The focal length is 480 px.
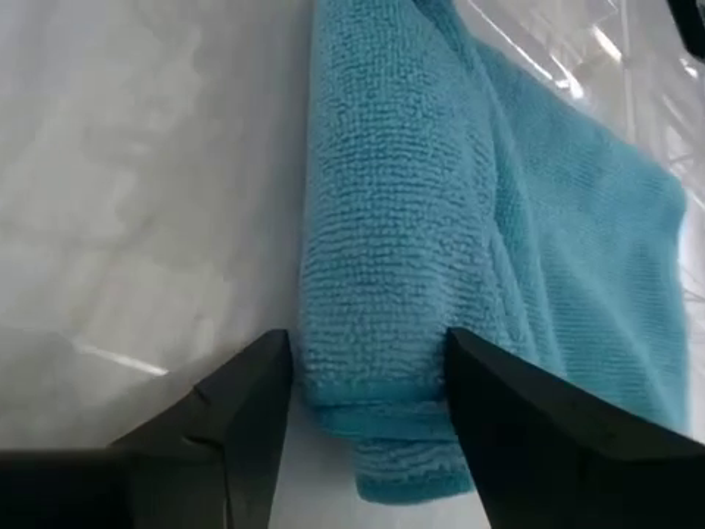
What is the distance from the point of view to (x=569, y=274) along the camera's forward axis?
0.596 ft

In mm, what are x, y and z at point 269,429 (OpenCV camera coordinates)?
(-16, 31, 89)

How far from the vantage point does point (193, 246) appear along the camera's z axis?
0.099 m

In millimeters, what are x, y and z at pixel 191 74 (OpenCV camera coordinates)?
(-37, -44, 108)

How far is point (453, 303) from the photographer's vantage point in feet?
0.373

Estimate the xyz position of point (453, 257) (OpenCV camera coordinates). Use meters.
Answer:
(0.024, -0.002, 0.117)

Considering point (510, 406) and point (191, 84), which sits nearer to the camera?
point (510, 406)

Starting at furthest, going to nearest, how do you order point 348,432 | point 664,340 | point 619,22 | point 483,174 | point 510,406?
point 619,22
point 664,340
point 483,174
point 348,432
point 510,406

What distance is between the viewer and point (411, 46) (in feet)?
0.426

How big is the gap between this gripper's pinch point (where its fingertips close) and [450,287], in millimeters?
25

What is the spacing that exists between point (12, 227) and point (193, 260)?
33mm

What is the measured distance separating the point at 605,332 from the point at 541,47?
0.132 metres

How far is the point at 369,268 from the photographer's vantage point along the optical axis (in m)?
0.107

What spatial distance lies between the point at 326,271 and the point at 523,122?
121 mm

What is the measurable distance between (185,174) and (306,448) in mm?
68

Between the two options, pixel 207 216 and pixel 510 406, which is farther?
pixel 207 216

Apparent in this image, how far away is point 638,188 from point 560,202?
0.210 feet

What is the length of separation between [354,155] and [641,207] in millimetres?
177

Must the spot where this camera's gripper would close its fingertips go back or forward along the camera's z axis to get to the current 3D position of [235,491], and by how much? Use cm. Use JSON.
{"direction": "back", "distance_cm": 4.1}

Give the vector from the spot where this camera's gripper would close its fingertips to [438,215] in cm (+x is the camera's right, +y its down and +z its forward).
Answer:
(1.8, -3.1, 0.8)

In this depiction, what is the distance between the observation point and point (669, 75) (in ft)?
1.090

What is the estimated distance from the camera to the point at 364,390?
100mm

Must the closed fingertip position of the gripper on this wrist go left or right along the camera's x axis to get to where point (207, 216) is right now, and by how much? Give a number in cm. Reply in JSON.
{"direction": "left", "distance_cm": 3.4}

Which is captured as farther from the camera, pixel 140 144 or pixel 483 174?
pixel 483 174

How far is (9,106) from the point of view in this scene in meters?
0.082

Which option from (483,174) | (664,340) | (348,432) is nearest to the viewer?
(348,432)

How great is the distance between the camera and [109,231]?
89 mm
